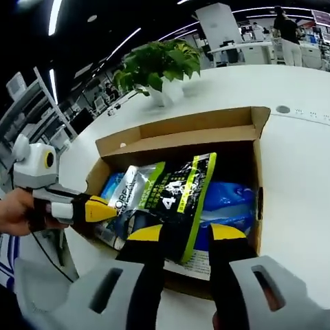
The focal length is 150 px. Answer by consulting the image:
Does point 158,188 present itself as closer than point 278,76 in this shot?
Yes

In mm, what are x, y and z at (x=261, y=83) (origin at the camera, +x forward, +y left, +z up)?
(388, -348, 309)

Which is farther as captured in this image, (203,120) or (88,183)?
(203,120)

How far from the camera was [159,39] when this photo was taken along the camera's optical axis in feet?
13.642

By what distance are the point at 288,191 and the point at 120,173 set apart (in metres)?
0.310

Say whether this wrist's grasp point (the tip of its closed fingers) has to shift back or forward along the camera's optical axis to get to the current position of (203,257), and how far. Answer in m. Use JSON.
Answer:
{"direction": "back", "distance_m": 0.020}

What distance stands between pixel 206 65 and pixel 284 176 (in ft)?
16.119

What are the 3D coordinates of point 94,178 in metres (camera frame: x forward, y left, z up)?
(0.274, 0.146, -0.028)

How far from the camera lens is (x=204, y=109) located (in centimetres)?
41.8

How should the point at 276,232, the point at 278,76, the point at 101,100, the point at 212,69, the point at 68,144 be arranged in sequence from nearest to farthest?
the point at 276,232, the point at 278,76, the point at 212,69, the point at 68,144, the point at 101,100

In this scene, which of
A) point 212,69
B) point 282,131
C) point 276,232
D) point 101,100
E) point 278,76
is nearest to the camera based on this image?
point 276,232

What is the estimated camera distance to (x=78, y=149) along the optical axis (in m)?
0.891

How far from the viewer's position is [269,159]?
0.651ft

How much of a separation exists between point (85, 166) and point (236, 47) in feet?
10.694

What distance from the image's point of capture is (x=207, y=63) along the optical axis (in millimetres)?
3710

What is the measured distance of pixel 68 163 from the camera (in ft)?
2.689

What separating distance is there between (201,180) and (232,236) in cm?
7.1

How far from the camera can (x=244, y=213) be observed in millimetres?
115

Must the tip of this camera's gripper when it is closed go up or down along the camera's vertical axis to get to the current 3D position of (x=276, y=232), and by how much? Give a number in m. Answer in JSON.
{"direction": "down", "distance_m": 0.034}

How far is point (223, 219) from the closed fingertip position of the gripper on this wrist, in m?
0.025

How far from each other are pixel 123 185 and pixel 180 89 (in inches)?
20.72

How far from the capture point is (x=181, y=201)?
14.1 cm

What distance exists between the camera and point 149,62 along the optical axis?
42.1cm

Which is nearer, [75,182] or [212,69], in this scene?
[75,182]

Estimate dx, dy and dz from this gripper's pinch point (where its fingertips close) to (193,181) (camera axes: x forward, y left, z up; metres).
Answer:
(0.022, 0.001, 0.036)

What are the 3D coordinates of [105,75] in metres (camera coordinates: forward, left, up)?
(4.877, 2.641, 3.687)

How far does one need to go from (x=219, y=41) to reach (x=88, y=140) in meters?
5.304
